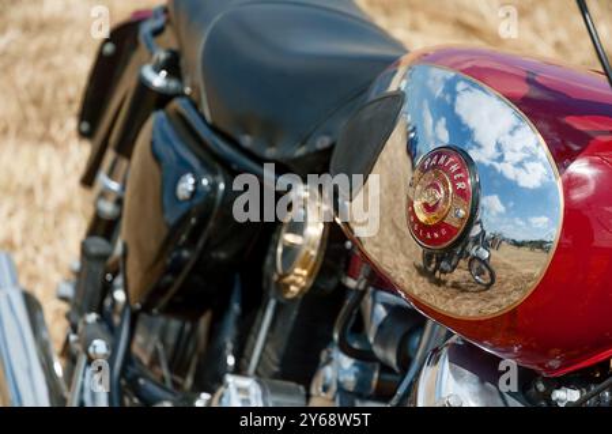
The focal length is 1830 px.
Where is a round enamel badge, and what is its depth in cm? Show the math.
Pixel: (442, 197)
Opposite edges: (431, 249), (452, 147)
Span in the image = √((452 - 431)² + (249 - 147)²) = 104 px
Real span ≈ 7.2 cm
Depth = focal length · real span / span in the image = 1830 · 7.2 / 104 = 126.7 cm
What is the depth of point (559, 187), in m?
1.219
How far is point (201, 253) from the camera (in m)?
1.645
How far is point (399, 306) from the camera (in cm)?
148.0
